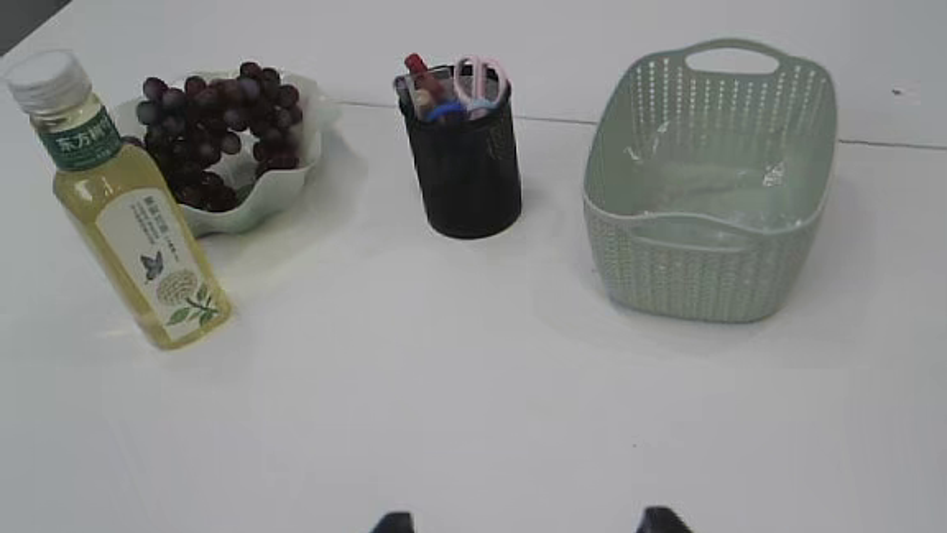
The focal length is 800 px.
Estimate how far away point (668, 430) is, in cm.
49.3
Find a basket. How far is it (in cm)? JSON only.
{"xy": [711, 163], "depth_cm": 65.0}
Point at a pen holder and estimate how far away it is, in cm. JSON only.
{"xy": [466, 160], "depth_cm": 57.7}
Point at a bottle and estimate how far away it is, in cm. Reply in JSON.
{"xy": [110, 188], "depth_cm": 49.1}
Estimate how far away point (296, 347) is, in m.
0.572
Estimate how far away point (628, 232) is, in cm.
49.3
